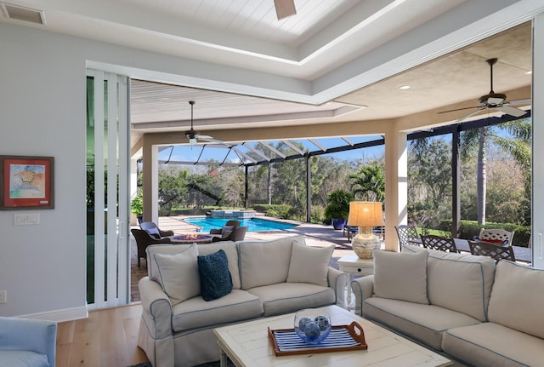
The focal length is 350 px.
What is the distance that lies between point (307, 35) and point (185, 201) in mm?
13486

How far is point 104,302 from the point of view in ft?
13.1

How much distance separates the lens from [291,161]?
14.2m

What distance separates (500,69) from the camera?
455 cm

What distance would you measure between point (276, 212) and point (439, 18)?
12.5 meters

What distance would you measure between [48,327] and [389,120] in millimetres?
7140

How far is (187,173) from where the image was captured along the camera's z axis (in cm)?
1644

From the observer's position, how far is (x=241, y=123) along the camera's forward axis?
8109 mm

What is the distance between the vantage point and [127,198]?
417cm

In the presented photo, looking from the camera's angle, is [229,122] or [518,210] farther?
[229,122]

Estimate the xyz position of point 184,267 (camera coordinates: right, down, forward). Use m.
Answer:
(-0.77, 0.74, 3.08)

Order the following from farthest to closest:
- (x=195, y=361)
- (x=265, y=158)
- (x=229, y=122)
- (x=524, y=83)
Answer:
1. (x=265, y=158)
2. (x=229, y=122)
3. (x=524, y=83)
4. (x=195, y=361)

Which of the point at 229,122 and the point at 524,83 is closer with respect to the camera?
the point at 524,83

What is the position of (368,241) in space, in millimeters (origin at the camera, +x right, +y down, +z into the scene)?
(1127, 675, 4102)

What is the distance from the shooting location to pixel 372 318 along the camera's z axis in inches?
121

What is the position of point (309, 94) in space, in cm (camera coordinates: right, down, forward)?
(56, -133, 523)

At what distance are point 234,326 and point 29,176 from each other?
2.60 m

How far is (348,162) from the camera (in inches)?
483

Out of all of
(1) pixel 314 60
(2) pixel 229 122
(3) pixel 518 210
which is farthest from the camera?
(2) pixel 229 122

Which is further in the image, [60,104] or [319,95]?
[319,95]

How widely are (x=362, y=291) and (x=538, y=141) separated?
1.92 metres

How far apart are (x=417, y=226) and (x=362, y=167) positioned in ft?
10.9

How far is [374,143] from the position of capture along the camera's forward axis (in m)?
9.60
